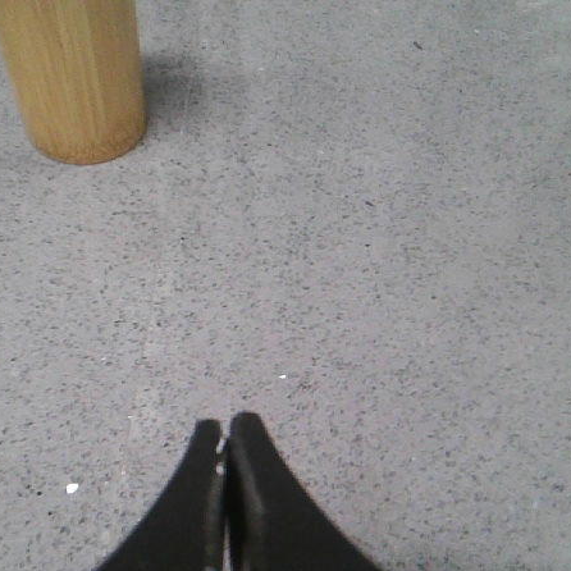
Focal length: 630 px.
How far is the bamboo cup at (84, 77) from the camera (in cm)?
37.1
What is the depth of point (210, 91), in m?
0.448
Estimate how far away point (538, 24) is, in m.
0.508
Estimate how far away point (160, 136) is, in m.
0.419
